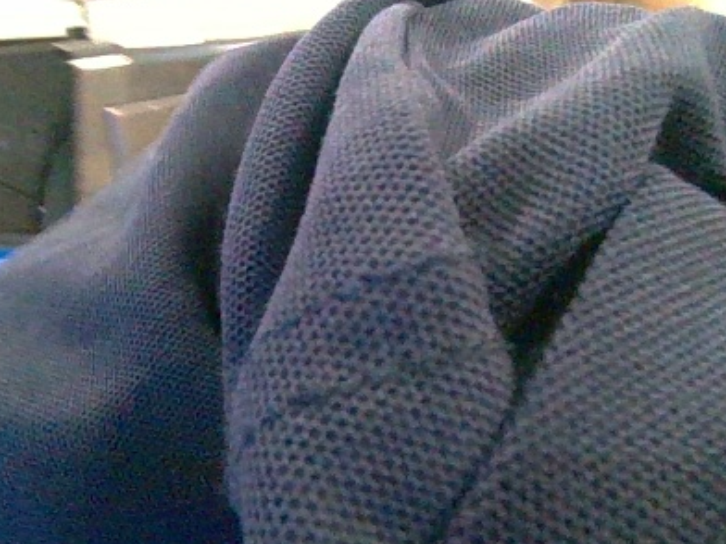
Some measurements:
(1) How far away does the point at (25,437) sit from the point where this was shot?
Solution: 9.7 cm.
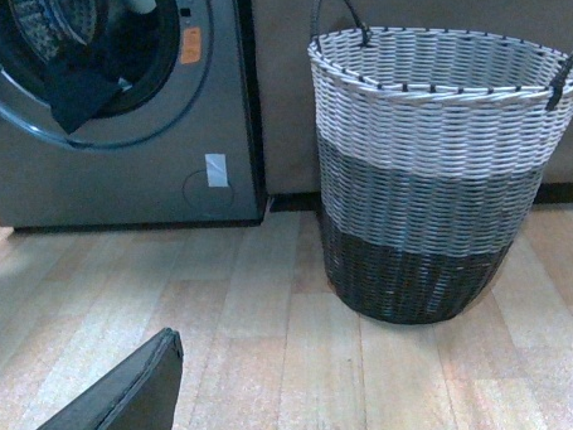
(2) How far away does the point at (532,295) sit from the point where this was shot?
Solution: 86.9 cm.
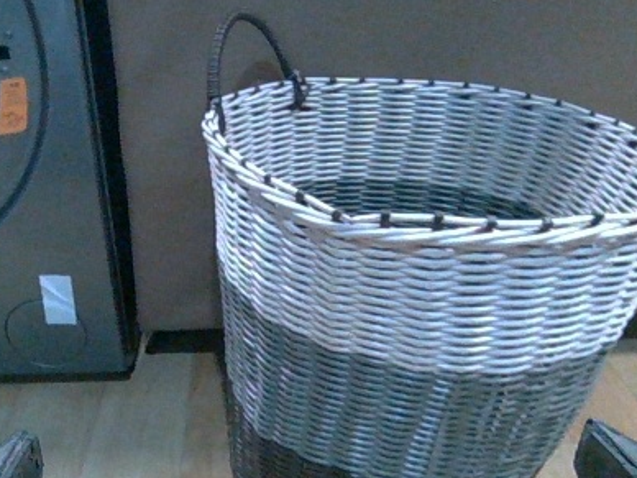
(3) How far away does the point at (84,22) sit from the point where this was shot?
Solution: 68.5 cm.
